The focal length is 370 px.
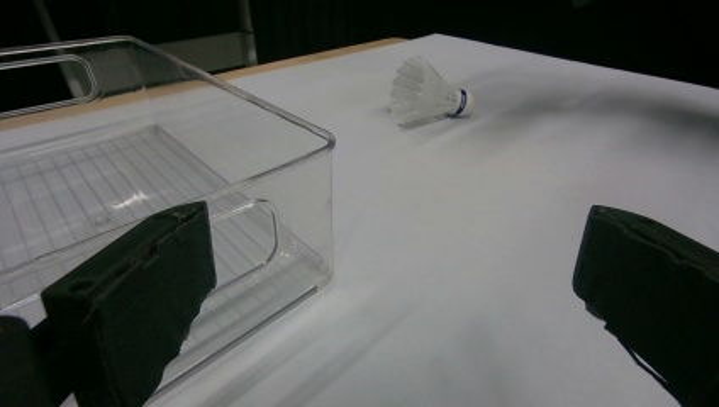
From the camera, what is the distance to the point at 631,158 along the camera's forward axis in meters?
0.314

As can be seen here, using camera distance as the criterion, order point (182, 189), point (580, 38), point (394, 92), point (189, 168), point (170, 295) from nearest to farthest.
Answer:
point (170, 295), point (182, 189), point (189, 168), point (394, 92), point (580, 38)

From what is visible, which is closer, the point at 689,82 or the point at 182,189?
the point at 182,189

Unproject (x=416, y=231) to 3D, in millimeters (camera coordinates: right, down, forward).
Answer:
(35, 17, 226)

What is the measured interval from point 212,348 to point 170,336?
0.090 meters

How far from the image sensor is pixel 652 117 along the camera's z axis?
0.391 m

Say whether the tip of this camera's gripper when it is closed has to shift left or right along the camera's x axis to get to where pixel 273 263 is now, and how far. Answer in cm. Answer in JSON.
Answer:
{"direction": "left", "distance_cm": 4.5}

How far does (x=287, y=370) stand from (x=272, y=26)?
1.856m

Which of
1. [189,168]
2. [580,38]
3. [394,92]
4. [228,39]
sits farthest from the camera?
[228,39]

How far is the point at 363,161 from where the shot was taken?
0.293 m

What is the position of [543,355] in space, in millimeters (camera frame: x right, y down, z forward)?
(81, 67, 161)

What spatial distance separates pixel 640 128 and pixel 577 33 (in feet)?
1.154

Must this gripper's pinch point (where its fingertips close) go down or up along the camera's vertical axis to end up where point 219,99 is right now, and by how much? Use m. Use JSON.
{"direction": "up", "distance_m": 0.062}

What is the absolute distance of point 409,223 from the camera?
9.15 inches

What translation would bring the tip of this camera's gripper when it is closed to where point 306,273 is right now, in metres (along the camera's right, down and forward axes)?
(-0.035, 0.031, 0.063)

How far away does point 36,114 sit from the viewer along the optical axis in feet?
1.078

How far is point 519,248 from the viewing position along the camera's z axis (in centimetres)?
21.7

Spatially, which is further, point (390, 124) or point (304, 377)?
point (390, 124)

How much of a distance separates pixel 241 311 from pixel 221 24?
1.883 metres

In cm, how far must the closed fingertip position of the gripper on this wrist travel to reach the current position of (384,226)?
11.8

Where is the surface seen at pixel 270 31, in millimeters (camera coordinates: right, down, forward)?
(-424, -822, 1745)

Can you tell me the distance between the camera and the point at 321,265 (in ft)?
0.592

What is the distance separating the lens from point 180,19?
1.603m

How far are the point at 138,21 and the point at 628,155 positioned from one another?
1.825 m

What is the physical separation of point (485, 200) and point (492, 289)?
8.1 cm

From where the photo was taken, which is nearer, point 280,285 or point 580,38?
point 280,285

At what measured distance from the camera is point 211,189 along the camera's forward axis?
25.6cm
